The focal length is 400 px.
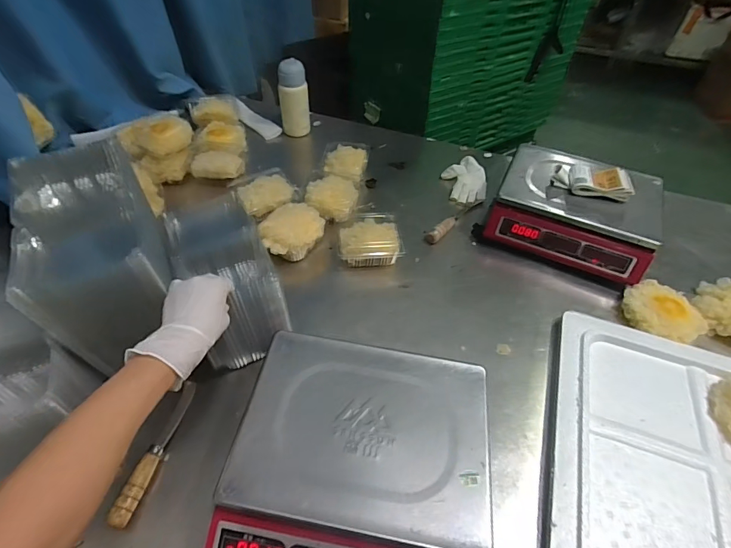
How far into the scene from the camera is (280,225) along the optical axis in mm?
767

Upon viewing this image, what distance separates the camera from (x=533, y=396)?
63.2cm

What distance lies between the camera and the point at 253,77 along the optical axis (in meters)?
1.409

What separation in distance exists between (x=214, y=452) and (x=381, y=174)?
2.312ft

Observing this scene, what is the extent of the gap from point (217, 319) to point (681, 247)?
0.941 m

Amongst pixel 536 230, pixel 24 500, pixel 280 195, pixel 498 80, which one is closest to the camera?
pixel 24 500

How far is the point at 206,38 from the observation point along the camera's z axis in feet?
3.853

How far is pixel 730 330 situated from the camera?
26.97 inches

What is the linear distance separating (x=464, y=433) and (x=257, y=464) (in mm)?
245

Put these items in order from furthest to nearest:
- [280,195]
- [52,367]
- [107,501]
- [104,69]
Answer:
1. [104,69]
2. [280,195]
3. [107,501]
4. [52,367]

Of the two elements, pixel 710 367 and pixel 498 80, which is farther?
pixel 498 80

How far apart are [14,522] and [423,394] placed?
39.4 centimetres

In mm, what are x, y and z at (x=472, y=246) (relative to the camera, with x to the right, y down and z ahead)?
(222, -57, 837)

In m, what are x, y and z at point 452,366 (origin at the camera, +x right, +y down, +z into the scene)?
(0.116, 0.123, 0.543)

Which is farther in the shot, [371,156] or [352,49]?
[352,49]

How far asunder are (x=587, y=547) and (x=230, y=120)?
112.0 cm

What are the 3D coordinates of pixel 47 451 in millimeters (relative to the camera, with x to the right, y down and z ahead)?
(-237, 132, 297)

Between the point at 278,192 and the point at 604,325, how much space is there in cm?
67.0

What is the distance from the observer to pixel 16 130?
28.56 inches

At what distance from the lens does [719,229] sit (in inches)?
36.09

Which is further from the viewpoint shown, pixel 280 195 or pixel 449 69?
pixel 449 69

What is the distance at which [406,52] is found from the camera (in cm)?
106.7

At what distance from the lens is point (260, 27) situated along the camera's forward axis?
1.362 meters
